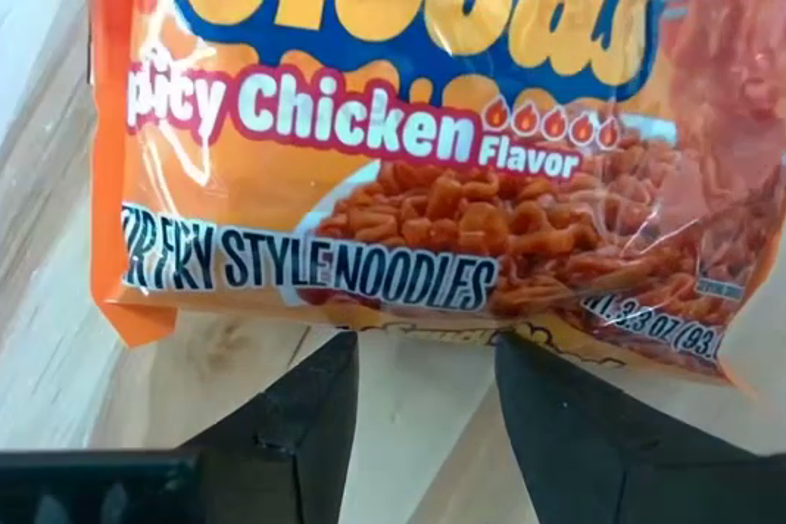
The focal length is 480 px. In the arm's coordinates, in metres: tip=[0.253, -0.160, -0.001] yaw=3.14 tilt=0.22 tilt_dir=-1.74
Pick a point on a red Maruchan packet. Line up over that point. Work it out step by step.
Red Maruchan packet: at (448, 170)
Going straight down, the gripper lands at: (424, 340)
Error right in the image ≈ 0.000 m
Error up in the image ≈ 0.039 m
Image right, in the arm's axes = (cos(yaw), sin(yaw)) = (cos(3.14), sin(3.14)) = (-1.000, 0.002)
Image up, in the arm's axes = (-sin(yaw), cos(yaw)) = (-0.002, -1.000)
Move = error right × image right + error up × image up = 0.000 × (-1.000, 0.002) + 0.039 × (-0.002, -1.000) = (0.000, -0.039) m
Goal = tip + move = (0.253, -0.160) + (0.000, -0.039) = (0.253, -0.199) m
Length of the move = √(0.000² + (-0.039)²) = 0.039 m
Already lined up (within 0.02 m)? 0.039 ≥ 0.02, so no
